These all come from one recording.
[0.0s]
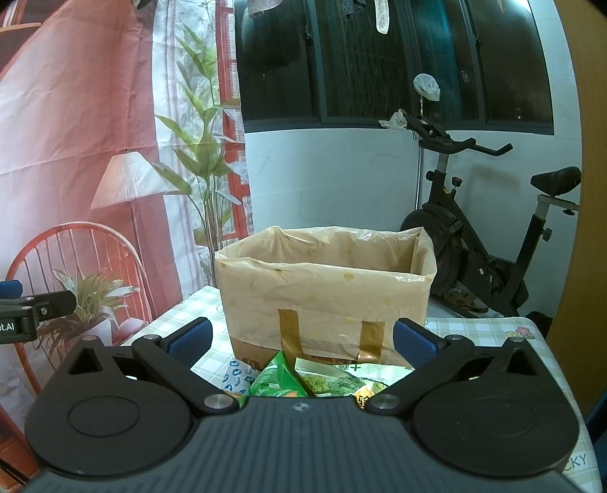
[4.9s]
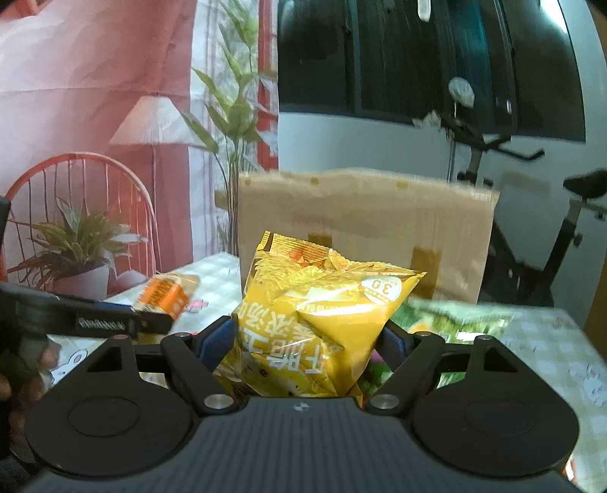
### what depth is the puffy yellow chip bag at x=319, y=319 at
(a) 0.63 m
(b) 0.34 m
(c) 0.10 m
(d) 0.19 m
(c) 0.10 m

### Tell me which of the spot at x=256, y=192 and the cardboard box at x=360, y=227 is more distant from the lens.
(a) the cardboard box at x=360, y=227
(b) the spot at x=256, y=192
(b) the spot at x=256, y=192

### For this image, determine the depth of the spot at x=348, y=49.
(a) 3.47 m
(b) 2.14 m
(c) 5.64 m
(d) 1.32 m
(d) 1.32 m

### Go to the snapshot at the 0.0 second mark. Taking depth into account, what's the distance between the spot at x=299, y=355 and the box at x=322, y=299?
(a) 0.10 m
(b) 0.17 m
(a) 0.10 m

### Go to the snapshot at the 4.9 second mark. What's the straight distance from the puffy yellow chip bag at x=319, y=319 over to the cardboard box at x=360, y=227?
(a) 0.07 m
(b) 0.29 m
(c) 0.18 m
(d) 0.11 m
(c) 0.18 m

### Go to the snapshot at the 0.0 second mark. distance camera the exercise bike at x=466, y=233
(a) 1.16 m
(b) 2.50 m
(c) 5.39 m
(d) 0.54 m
(a) 1.16 m

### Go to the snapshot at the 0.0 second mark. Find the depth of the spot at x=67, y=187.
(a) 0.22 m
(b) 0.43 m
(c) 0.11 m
(b) 0.43 m

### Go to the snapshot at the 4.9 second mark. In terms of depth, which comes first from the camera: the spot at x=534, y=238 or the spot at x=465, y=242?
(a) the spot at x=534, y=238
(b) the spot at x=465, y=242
(b) the spot at x=465, y=242

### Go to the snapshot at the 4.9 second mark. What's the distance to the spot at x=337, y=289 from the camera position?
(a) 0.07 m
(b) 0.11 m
(b) 0.11 m

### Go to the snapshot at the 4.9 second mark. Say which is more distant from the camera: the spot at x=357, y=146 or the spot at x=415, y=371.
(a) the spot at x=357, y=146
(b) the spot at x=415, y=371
(a) the spot at x=357, y=146

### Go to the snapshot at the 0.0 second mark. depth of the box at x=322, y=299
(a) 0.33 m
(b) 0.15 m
(a) 0.33 m

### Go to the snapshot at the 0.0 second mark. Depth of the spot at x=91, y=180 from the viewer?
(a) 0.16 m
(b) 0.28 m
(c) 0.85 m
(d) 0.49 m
(d) 0.49 m

